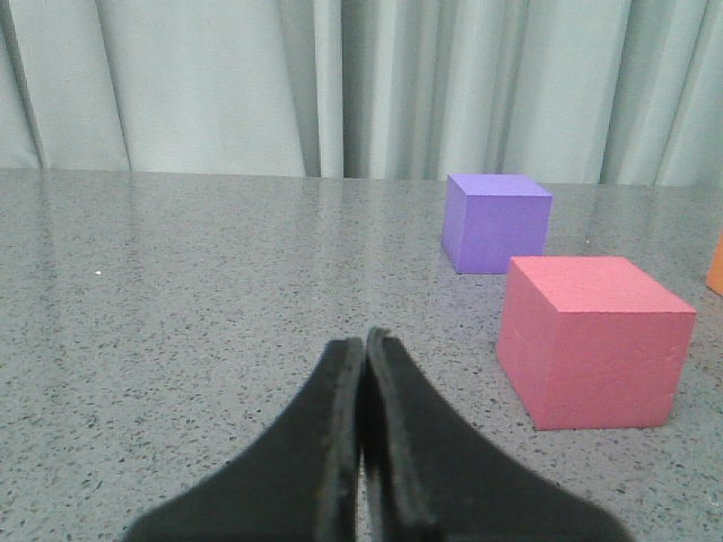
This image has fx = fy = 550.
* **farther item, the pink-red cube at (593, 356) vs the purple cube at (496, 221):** the purple cube
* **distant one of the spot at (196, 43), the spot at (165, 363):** the spot at (196, 43)
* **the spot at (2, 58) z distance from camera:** 22.6 in
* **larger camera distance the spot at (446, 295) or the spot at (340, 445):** the spot at (446, 295)
